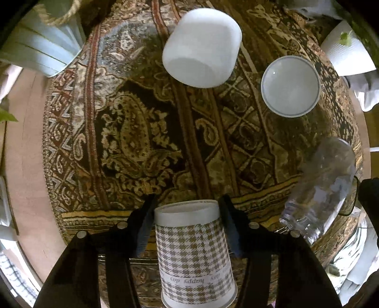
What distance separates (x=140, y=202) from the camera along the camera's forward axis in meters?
0.13

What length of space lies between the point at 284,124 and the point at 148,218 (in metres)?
0.18

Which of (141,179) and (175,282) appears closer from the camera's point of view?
(175,282)

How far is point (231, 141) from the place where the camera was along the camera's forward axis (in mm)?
147

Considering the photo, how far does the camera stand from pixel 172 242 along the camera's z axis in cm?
8.6

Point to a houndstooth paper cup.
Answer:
[195, 251]

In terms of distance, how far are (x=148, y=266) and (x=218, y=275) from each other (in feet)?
0.29

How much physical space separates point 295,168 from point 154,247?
0.19m

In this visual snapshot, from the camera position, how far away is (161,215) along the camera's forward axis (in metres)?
0.10

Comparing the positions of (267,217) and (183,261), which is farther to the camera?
(267,217)

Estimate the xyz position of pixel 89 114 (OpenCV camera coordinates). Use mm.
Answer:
(-102, -46, 120)

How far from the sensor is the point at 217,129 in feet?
0.48

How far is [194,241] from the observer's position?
0.276 feet

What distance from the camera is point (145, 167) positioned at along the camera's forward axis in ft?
0.43

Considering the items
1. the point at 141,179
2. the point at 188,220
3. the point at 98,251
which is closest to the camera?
the point at 98,251

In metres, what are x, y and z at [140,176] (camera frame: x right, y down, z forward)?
(-0.045, 0.017, 0.128)

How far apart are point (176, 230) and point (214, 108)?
0.12 meters

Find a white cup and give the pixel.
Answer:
[202, 47]

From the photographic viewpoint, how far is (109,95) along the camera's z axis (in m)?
0.12
